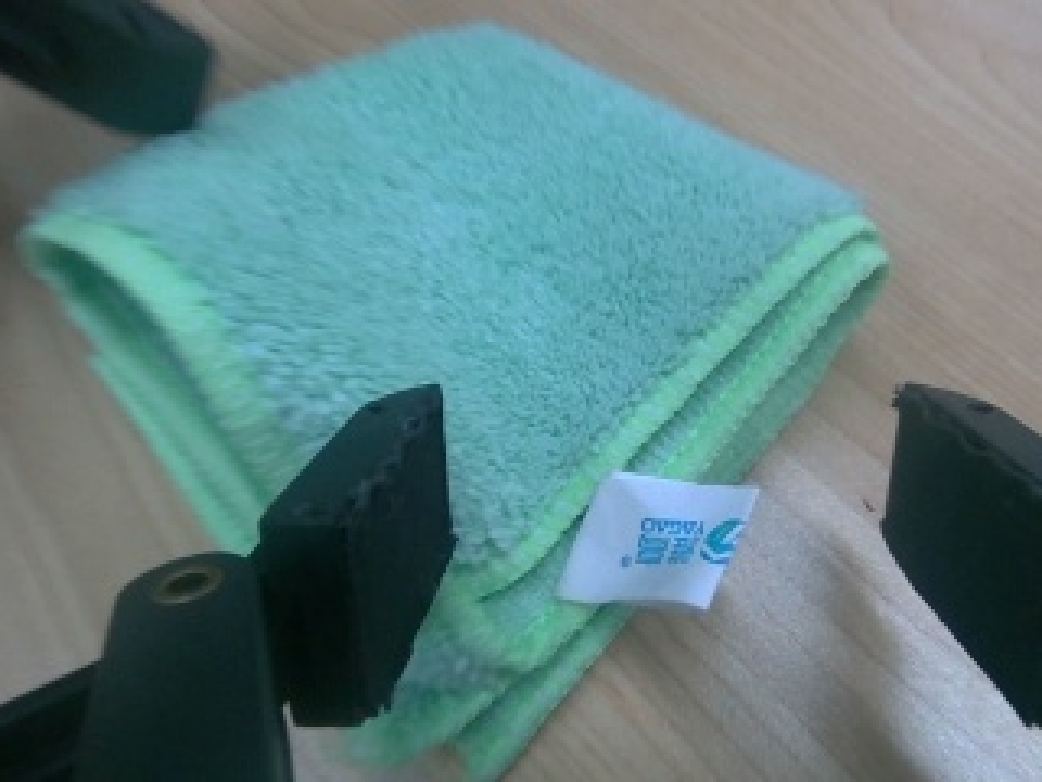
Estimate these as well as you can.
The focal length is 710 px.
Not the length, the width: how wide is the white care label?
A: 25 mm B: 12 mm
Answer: A
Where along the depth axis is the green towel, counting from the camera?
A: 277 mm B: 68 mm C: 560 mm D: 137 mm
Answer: D
